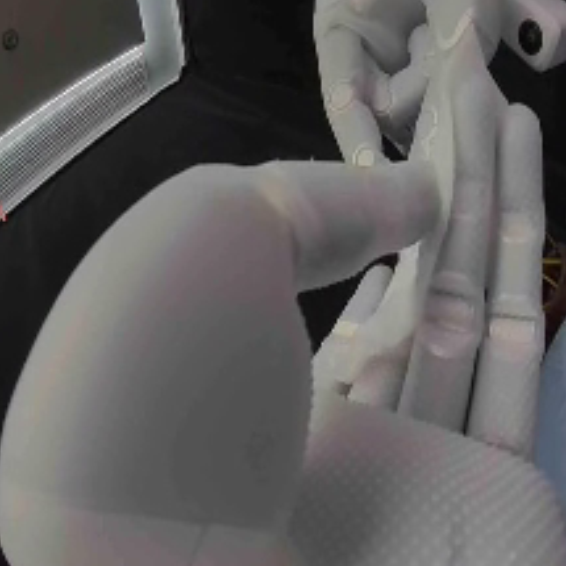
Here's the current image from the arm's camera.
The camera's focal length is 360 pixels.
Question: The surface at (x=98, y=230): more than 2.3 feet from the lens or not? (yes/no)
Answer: Yes.

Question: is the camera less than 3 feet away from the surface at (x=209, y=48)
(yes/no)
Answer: No.

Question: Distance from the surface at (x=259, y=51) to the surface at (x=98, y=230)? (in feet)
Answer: 2.8

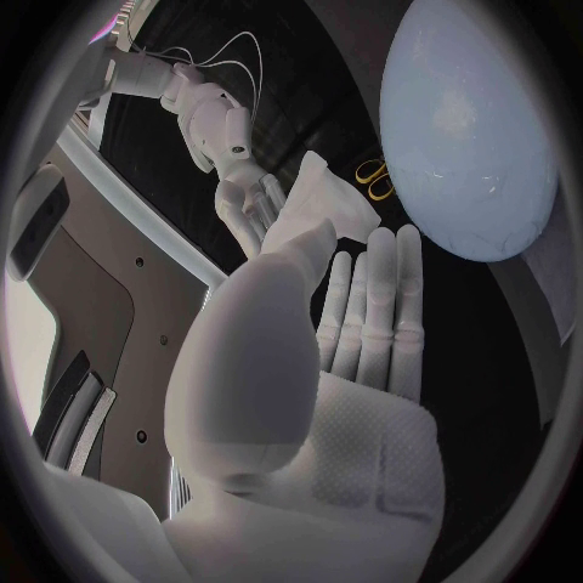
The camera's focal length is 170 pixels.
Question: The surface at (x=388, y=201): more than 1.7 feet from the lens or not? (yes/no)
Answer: No.

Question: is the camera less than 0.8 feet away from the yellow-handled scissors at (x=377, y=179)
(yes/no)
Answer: No.

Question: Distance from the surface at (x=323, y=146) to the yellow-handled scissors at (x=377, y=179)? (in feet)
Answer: 2.7

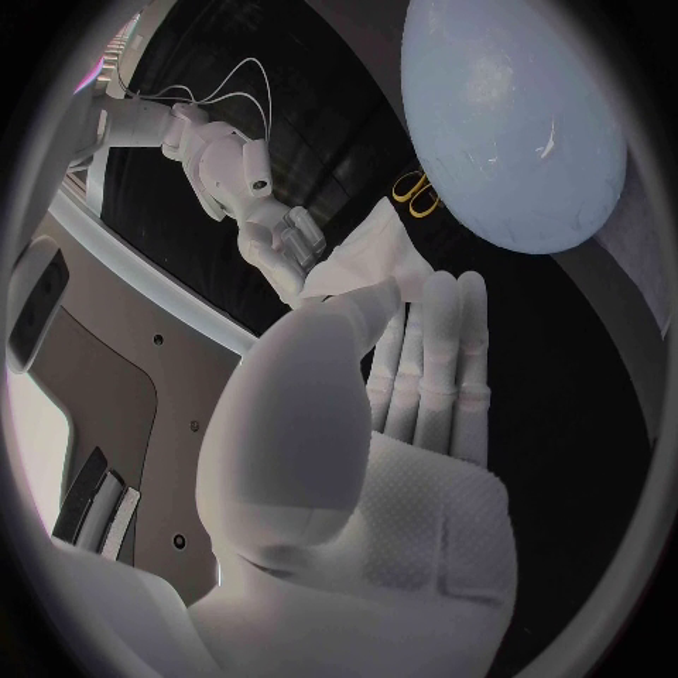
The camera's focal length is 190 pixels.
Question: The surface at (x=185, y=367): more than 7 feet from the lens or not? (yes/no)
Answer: No.

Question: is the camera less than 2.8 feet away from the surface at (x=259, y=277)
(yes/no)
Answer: No.

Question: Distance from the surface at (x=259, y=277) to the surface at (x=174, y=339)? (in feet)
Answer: 2.4

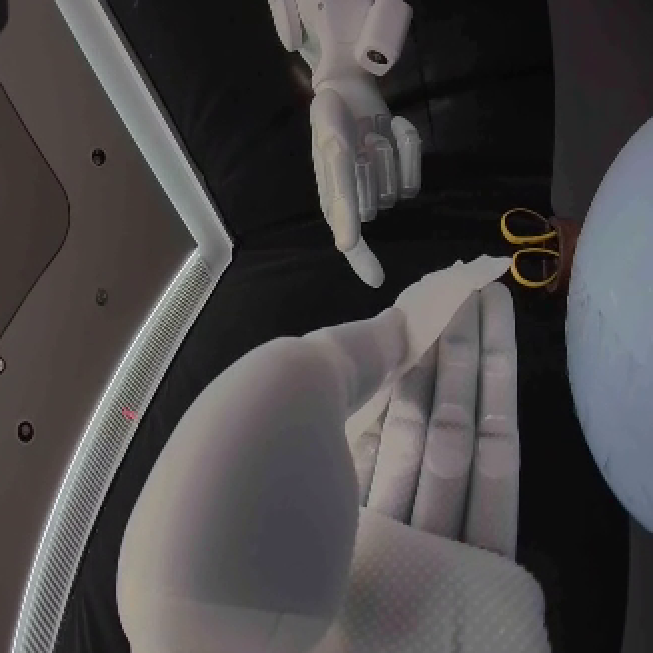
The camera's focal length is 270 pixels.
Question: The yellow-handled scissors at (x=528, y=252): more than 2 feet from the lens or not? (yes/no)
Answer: No.

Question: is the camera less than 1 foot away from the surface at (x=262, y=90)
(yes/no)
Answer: No.

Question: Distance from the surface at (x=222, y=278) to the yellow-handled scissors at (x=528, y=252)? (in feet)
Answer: 5.0

